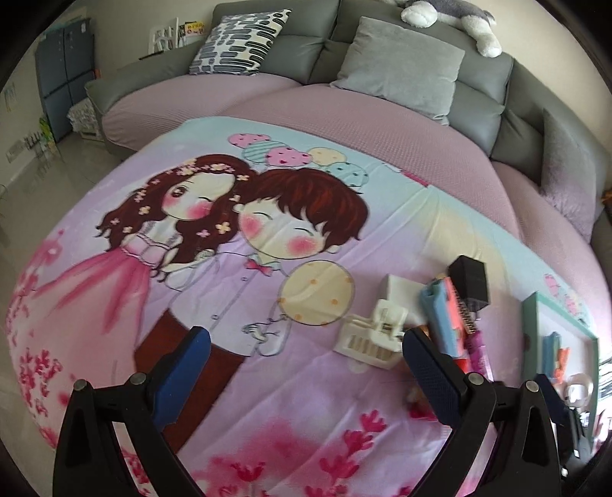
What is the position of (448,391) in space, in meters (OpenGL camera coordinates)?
(0.052, -0.047, -0.064)

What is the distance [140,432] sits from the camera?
0.039 meters

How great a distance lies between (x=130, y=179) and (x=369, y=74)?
72.2 centimetres

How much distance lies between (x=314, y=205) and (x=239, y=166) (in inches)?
4.56

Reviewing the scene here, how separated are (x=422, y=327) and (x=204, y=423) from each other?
18.3 centimetres

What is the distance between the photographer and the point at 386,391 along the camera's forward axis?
158 millimetres

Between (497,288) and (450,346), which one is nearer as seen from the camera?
(450,346)

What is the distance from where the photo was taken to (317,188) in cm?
27.2

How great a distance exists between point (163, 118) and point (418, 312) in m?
0.781

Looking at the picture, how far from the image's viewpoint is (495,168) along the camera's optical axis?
59.6cm

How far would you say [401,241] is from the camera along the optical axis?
0.242 meters

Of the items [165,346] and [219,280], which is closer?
[165,346]

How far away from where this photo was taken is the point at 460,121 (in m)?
0.592

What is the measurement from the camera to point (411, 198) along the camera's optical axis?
0.949 ft

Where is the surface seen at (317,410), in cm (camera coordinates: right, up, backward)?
(0.9, -10.6, -14.7)

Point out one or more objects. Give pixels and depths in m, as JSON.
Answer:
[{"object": "white clip", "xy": [373, 335], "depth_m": 0.142}]

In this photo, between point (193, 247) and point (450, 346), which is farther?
point (193, 247)

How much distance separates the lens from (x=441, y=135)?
0.491 meters
